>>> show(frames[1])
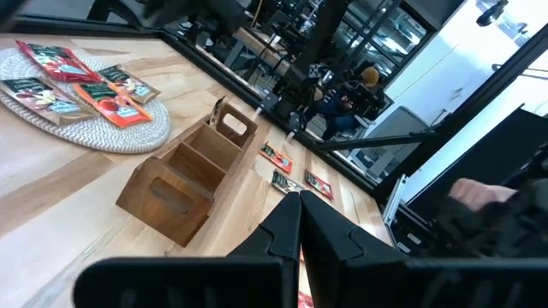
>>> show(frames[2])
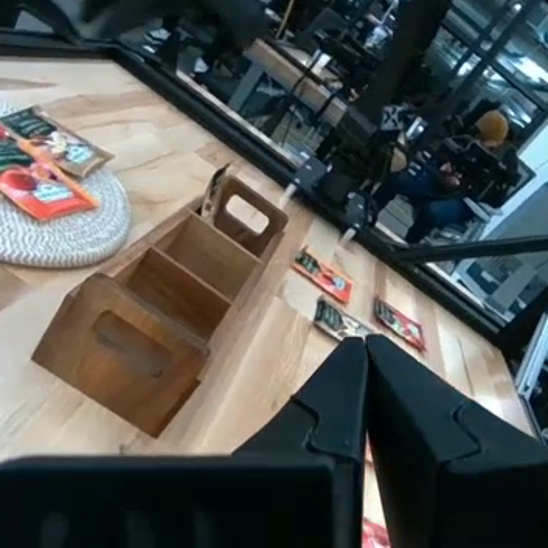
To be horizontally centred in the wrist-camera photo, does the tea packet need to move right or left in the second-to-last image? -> right
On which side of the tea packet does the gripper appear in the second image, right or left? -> right
